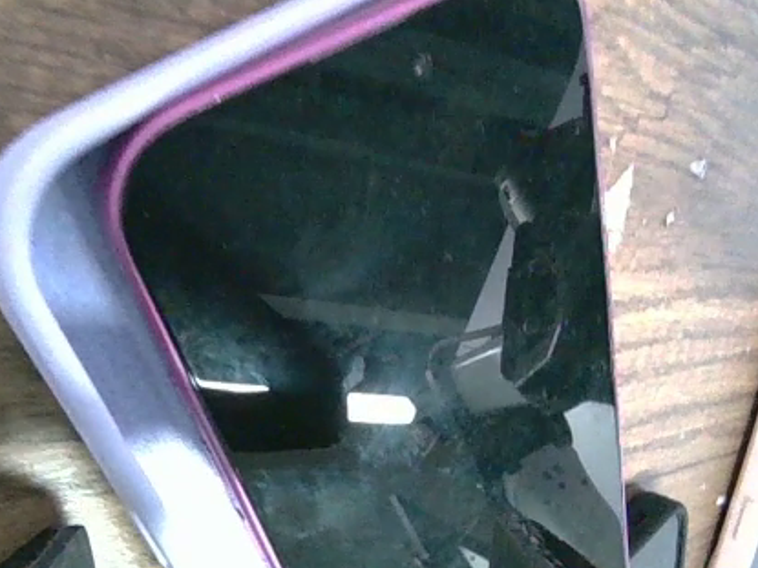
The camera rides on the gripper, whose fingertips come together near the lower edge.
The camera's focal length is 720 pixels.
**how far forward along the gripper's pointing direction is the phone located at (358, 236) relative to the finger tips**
0.014m

